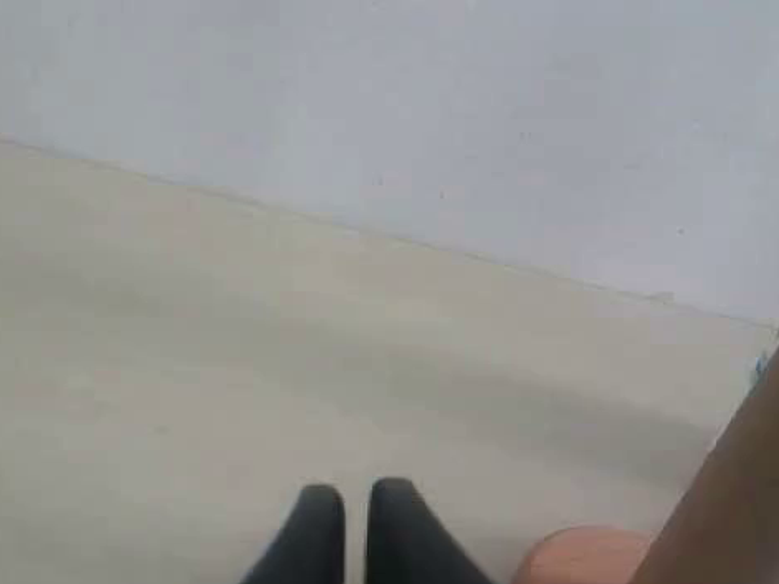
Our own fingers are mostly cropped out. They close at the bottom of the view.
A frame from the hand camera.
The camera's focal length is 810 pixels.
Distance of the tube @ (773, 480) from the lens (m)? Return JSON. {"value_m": 0.263}
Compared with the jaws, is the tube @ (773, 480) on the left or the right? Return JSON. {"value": "right"}
